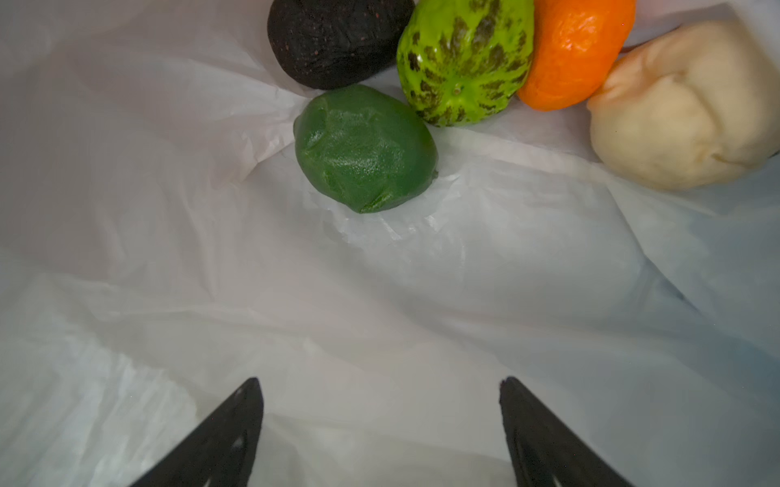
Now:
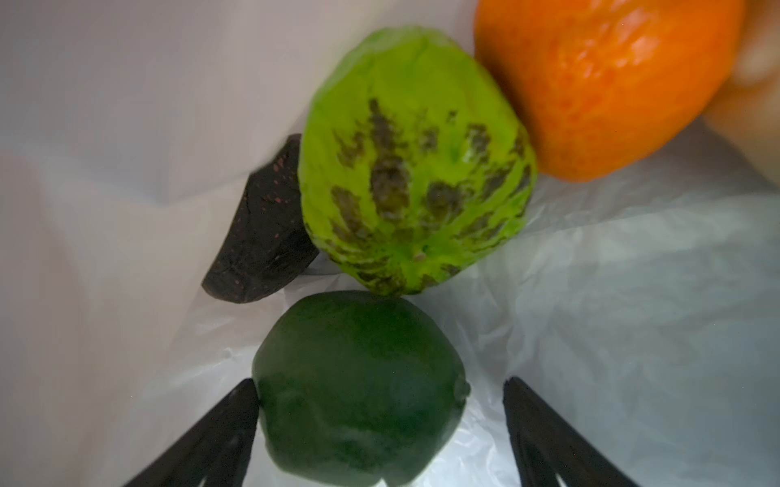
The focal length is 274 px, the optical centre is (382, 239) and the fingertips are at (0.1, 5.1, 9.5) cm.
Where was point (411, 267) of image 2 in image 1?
[448, 96]
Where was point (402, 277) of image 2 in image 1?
[439, 100]
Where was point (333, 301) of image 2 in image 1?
[387, 95]
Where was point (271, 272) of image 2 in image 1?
[341, 64]
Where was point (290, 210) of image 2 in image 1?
[379, 28]
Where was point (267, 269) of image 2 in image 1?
[342, 58]
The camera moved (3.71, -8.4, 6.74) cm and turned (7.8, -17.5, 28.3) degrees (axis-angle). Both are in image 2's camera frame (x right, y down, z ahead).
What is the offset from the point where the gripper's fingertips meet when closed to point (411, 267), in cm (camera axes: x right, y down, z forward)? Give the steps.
In image 1: (448, 96)
Lens distortion: small, but non-square pixels can throw off triangulation
Depth ≈ 7.8 cm
Right of the camera = (x - centre x) · depth / focal length = (411 - 382) · 7.8 / 274 = 0.8 cm
Down from the camera = (y - centre y) · depth / focal length = (267 - 239) · 7.8 / 274 = 0.8 cm
From the fingertips = (right, down, depth) - fingertips = (0.8, 0.8, 7.8) - (0.1, 5.1, 9.5) = (0.7, -4.3, -1.7) cm
Between the fingers? no
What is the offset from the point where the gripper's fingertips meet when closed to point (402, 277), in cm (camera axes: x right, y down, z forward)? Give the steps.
In image 1: (439, 100)
Lens distortion: small, but non-square pixels can throw off triangulation
Depth ≈ 8.1 cm
Right of the camera = (x - centre x) · depth / focal length = (402 - 382) · 8.1 / 274 = 0.6 cm
Down from the camera = (y - centre y) · depth / focal length = (277 - 239) · 8.1 / 274 = 1.1 cm
From the fingertips = (right, down, depth) - fingertips = (0.6, 1.1, 8.1) - (0.1, 5.1, 9.5) = (0.5, -4.0, -1.4) cm
Between the fingers? no
